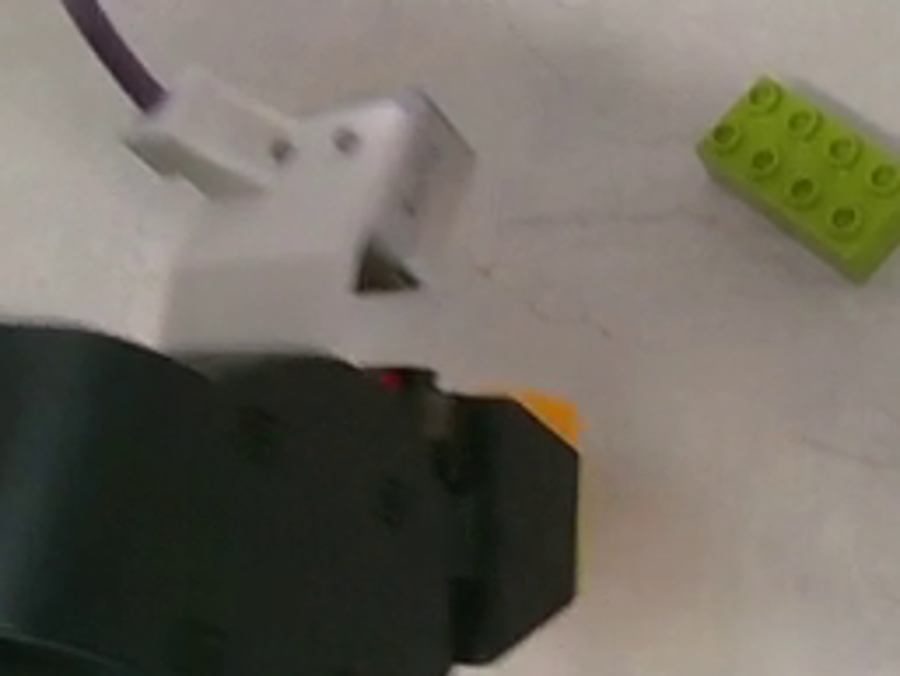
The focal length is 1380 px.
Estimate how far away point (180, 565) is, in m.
0.160
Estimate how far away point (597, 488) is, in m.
0.413
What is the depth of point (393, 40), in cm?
51.8
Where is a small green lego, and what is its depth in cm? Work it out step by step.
Position in the image: (782, 152)
Edges: (781, 223), (850, 130)
Size in pixels = sqrt((850 - 781)^2 + (223 - 130)^2) = 116 px
True size: about 3.3 cm
Distance from the camera = focal length * true size / size in pixels = 1380 * 3.3 / 116 = 39.3 cm
